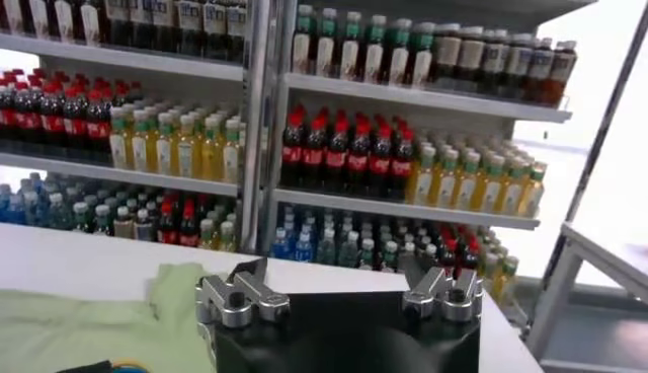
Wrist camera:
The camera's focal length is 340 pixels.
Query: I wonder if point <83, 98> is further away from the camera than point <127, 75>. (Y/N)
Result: N.
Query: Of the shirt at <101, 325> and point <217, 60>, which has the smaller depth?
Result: The shirt at <101, 325> is the nearer one.
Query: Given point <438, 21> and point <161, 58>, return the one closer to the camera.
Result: Point <161, 58>, by the look of it.
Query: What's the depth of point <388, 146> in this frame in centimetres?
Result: Maybe 104.7 centimeters.
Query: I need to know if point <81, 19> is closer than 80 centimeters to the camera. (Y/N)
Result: N.
